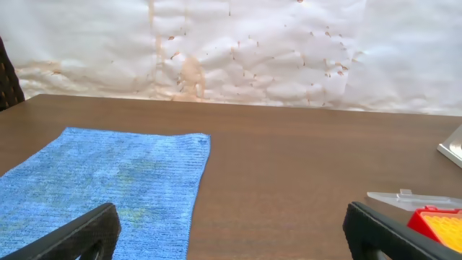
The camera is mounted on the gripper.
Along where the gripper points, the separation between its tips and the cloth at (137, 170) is 223 mm.
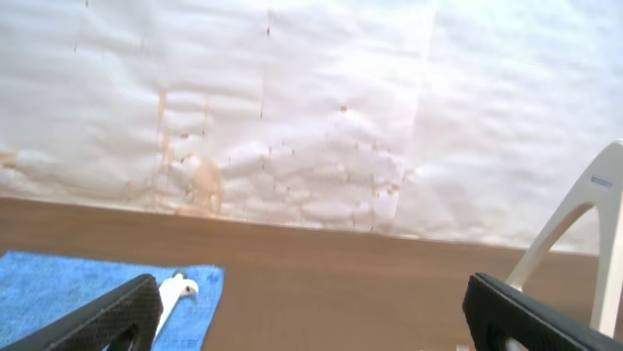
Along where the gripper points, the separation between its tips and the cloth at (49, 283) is 198 mm.
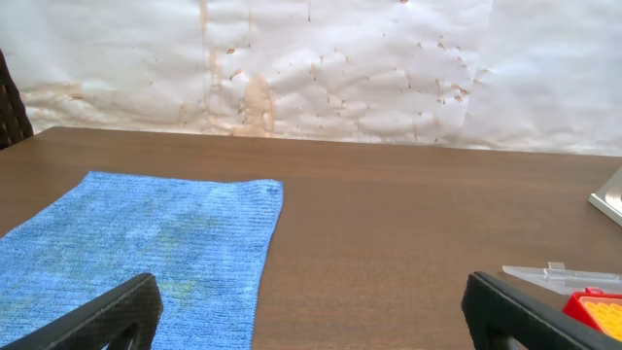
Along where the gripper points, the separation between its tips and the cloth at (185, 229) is 223 mm.
